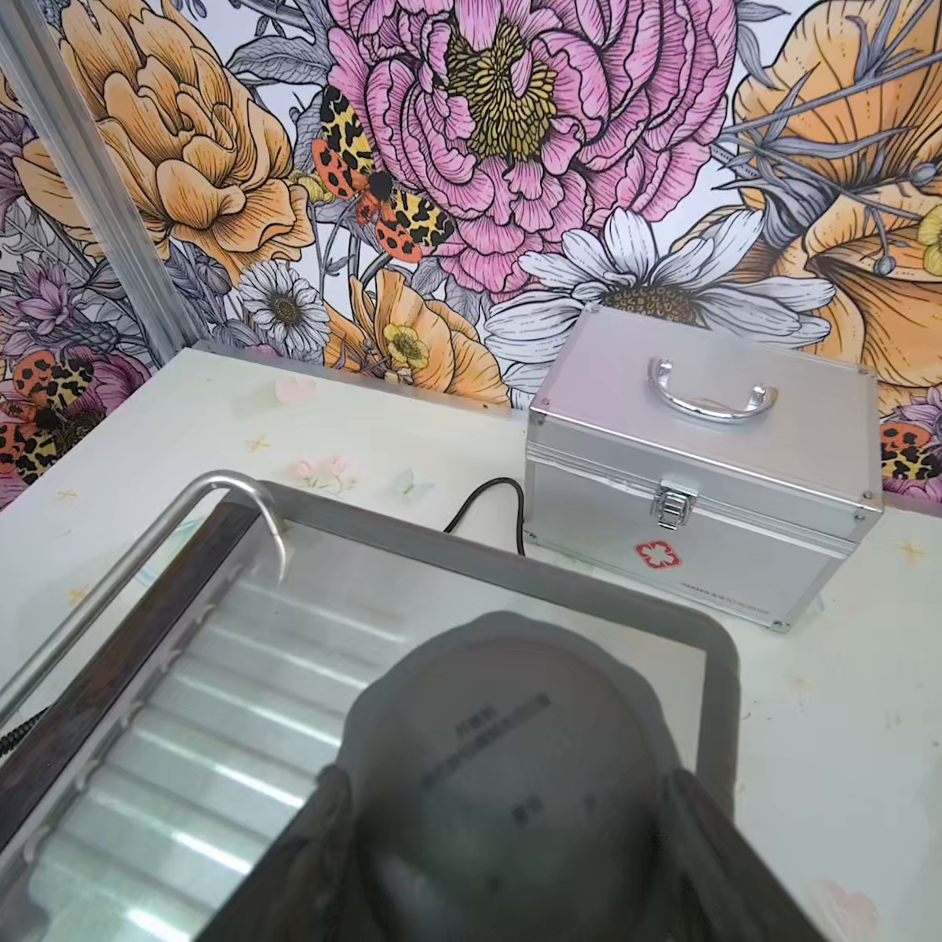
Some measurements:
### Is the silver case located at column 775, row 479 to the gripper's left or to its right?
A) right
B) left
A

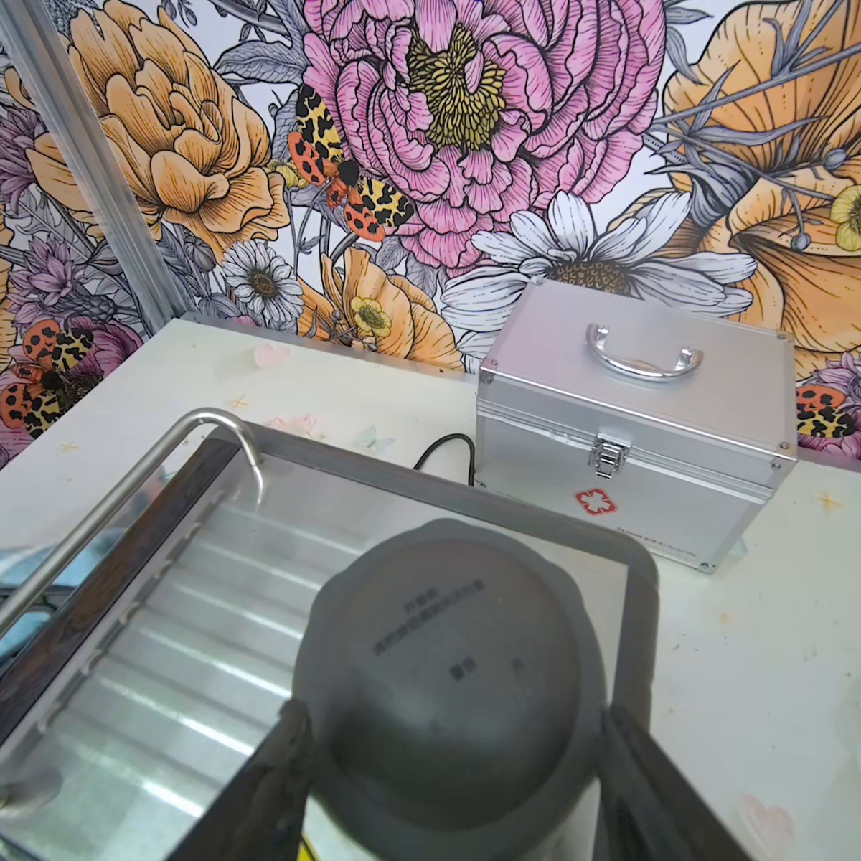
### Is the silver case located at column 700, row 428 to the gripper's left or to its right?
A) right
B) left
A

